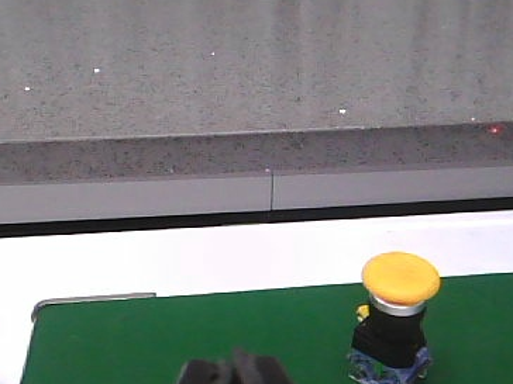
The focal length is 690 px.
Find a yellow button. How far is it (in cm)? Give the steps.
Location: (402, 279)
Endpoints: (362, 278), (439, 278)
Span in the image = 439 - 362 = 77 px
Physical span ≈ 3.7 cm
Distance = focal length · physical span / span in the image = 690 · 3.7 / 77 = 33.2 cm
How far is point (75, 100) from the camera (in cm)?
64.1
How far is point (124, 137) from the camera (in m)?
0.581
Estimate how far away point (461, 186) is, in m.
0.638
